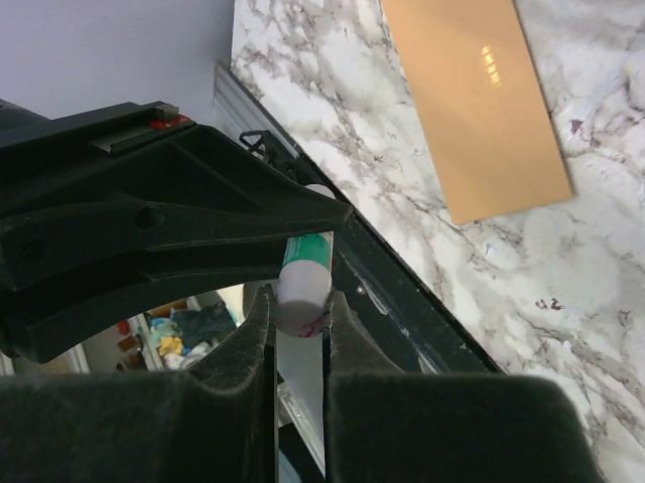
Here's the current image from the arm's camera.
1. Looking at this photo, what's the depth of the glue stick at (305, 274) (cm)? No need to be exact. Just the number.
14
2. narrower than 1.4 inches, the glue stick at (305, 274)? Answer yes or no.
Yes.
